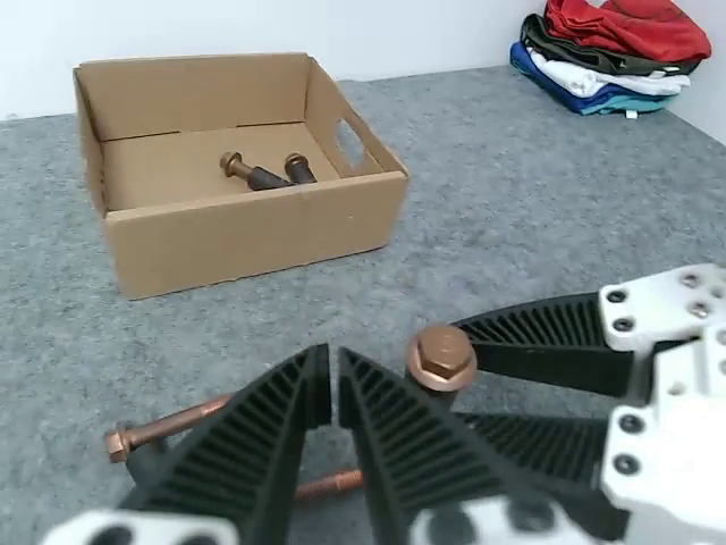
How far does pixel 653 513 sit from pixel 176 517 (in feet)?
0.325

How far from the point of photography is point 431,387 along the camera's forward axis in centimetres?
14.7

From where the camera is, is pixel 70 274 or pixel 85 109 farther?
pixel 85 109

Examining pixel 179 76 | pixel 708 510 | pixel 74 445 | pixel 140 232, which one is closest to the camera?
pixel 708 510

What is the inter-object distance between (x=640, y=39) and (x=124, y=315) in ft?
2.026

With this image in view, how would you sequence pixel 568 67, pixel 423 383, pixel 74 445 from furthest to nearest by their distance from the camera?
pixel 568 67 → pixel 74 445 → pixel 423 383

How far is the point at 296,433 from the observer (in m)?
0.108

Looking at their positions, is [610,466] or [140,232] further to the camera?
[140,232]

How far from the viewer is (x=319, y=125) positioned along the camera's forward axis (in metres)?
0.467

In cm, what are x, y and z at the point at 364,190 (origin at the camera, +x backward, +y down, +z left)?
(-33.3, -5.4, -0.2)

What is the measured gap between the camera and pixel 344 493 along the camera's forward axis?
260 millimetres

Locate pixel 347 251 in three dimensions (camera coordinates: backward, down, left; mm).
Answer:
(-373, -16, 10)

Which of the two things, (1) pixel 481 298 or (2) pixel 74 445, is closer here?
(2) pixel 74 445

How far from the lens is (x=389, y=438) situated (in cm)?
9.4

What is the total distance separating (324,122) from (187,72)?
118mm

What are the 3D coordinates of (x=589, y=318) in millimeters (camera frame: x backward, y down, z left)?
(-159, 14, -70)

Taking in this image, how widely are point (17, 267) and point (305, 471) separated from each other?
0.734 ft

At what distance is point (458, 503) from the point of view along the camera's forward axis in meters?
0.079

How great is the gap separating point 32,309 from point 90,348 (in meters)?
0.047

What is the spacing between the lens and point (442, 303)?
1.186ft

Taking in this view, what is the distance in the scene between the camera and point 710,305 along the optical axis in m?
0.139

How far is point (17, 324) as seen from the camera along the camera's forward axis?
0.295m

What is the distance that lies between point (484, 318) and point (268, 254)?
19.8 cm
